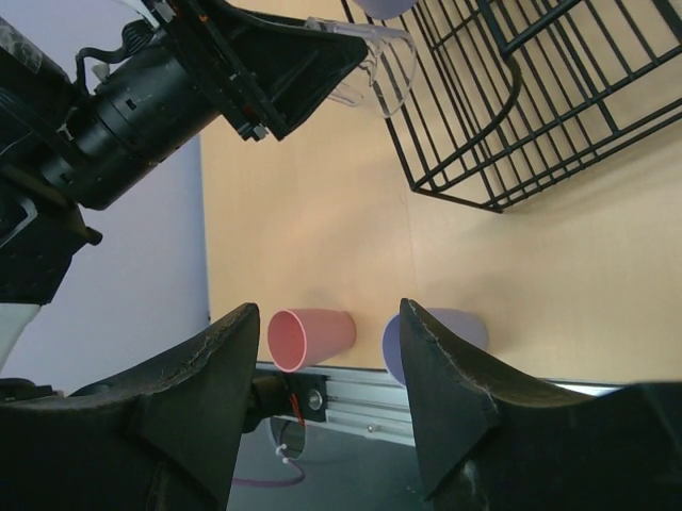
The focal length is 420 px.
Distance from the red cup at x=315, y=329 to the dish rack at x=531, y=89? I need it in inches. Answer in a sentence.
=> The 3D distance between the dish rack at x=531, y=89 and the red cup at x=315, y=329 comes to 13.9 in.
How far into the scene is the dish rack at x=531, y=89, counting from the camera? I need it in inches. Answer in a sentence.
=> In this image, the depth of the dish rack at x=531, y=89 is roughly 16.6 in.
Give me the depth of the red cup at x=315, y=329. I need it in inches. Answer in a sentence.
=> The estimated depth of the red cup at x=315, y=329 from the camera is 20.3 in.
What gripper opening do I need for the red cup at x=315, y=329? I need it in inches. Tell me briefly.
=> For the red cup at x=315, y=329, the width is 2.7 in.
